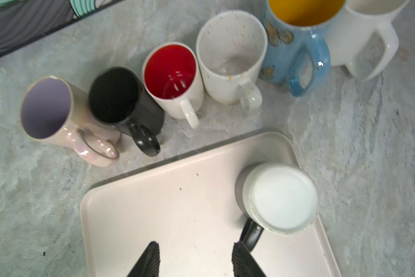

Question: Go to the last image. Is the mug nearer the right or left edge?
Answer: left

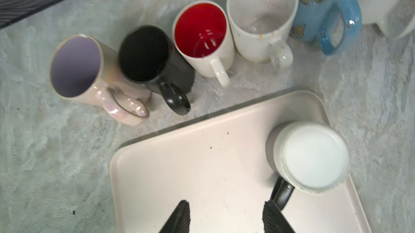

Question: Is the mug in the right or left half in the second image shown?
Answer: left

